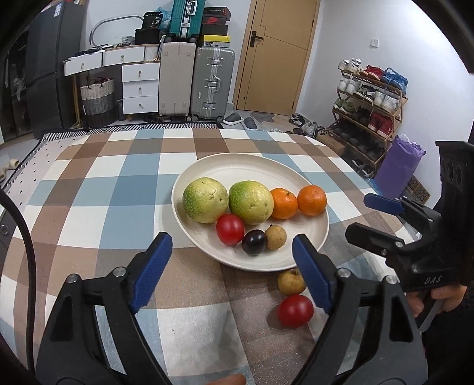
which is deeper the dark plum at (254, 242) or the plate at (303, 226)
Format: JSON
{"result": "plate"}
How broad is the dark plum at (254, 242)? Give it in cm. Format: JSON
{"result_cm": 3.1}
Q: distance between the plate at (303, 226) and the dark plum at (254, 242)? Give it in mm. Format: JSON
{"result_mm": 102}
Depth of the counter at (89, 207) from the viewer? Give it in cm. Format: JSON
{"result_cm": 21.3}
